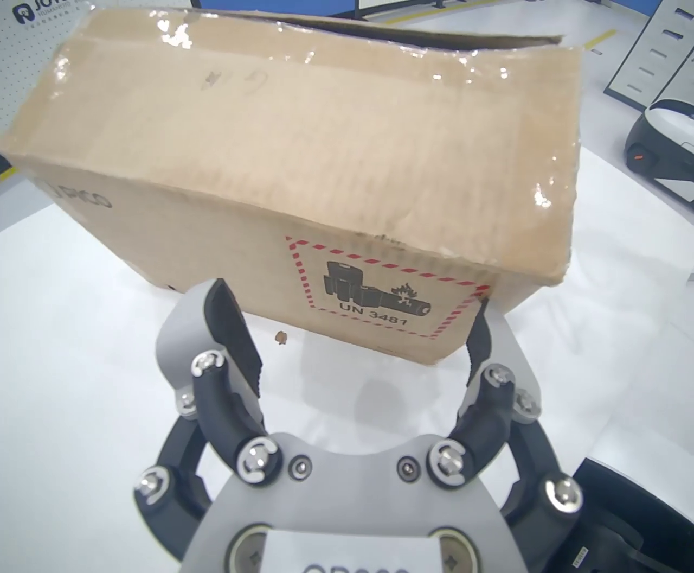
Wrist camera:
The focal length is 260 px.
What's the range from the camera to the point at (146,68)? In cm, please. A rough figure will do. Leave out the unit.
12
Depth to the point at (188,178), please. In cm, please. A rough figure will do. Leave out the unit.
10
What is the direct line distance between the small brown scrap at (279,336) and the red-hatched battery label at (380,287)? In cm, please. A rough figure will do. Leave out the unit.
16
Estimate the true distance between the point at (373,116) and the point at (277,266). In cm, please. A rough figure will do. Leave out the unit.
8
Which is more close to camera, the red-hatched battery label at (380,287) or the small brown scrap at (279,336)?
red-hatched battery label
